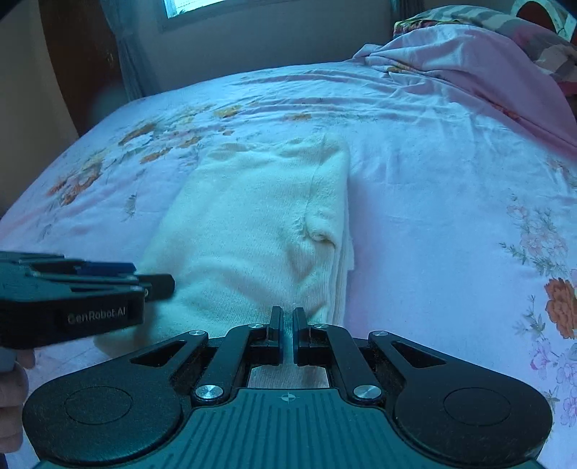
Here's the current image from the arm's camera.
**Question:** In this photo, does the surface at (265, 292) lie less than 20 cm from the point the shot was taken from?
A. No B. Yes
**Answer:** B

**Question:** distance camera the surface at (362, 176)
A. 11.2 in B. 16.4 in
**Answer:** A

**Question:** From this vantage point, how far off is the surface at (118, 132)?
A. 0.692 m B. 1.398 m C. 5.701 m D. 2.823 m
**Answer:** A

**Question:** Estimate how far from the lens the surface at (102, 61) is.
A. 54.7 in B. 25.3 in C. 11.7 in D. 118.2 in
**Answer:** A

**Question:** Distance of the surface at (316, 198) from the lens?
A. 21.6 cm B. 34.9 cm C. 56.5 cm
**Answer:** A

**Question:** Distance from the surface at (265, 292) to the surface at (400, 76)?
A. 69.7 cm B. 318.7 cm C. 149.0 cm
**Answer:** A

